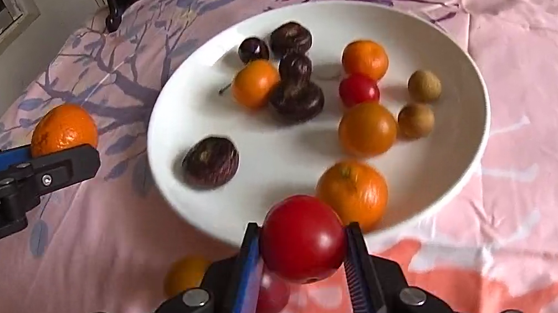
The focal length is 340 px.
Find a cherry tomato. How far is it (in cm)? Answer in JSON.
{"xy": [302, 234], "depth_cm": 10.8}
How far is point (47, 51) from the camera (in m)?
1.036
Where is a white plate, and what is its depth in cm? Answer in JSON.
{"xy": [283, 161], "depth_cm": 24.1}
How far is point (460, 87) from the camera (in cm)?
23.4
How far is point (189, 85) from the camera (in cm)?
28.7
